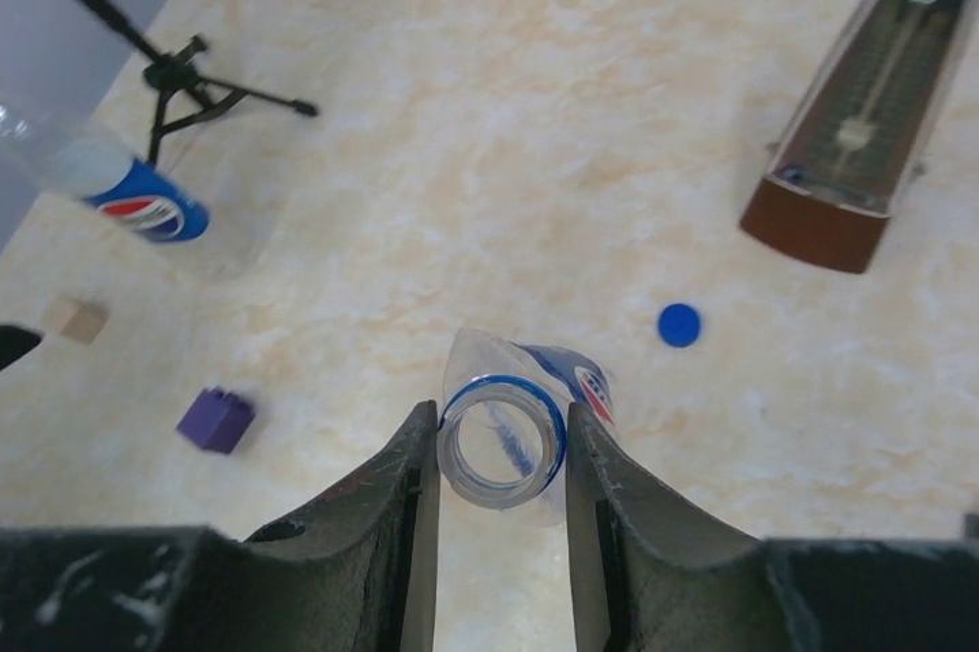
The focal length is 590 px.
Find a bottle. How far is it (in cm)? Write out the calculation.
Pixel: (63, 149)
Edge pixels: (63, 193), (100, 126)
Span in pixels = sqrt((100 - 63)^2 + (193 - 126)^2) = 77 px
True span: about 5.0 cm
Depth = focal length * true span / span in pixels = 590 * 5.0 / 77 = 38.3 cm
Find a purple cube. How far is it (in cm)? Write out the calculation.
Pixel: (220, 415)
Edge pixels: (198, 446), (235, 394)
Span in pixels = sqrt((235 - 198)^2 + (446 - 394)^2) = 64 px
True span: about 4.6 cm
Depth = focal length * true span / span in pixels = 590 * 4.6 / 64 = 42.4 cm
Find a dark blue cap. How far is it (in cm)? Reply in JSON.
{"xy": [678, 323], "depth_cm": 41.5}
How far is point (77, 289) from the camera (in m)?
0.55
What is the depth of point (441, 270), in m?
0.48
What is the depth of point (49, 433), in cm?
50.8
